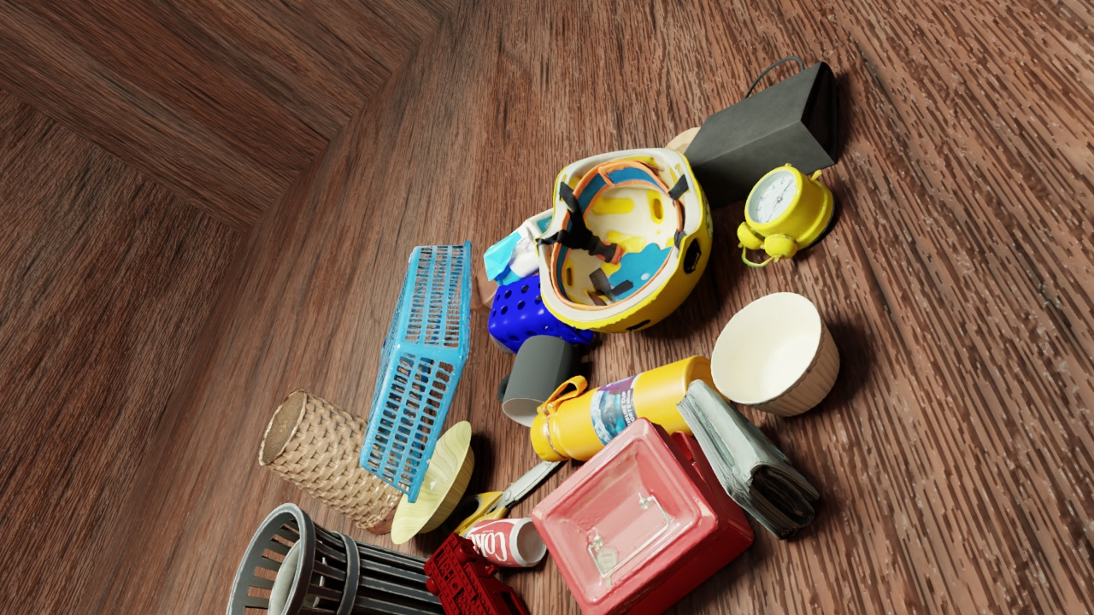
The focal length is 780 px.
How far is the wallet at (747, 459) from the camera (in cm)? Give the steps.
Edges: (681, 400), (807, 525)
Actual size ≈ 15.5 cm
Size in pixels = √((807 - 681)² + (525 - 400)²) = 177 px
Distance = focal length × actual size / size in pixels = 780 × 15.5 / 177 = 68.3 cm
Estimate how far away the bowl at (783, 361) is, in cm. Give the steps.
Edges: (710, 356), (839, 356)
Actual size ≈ 12.0 cm
Size in pixels = 839 - 710 = 129 px
Distance = focal length × actual size / size in pixels = 780 × 12.0 / 129 = 72.6 cm
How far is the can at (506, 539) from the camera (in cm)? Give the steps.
Edges: (473, 545), (543, 541)
Actual size ≈ 8.1 cm
Size in pixels = √((543 - 473)² + (545 - 541)²) = 70 px
Distance = focal length × actual size / size in pixels = 780 × 8.1 / 70 = 90.3 cm
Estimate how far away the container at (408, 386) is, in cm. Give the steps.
Edges: (466, 241), (393, 487)
Actual size ≈ 37.4 cm
Size in pixels = √((466 - 393)² + (487 - 241)²) = 257 px
Distance = focal length × actual size / size in pixels = 780 × 37.4 / 257 = 113.5 cm
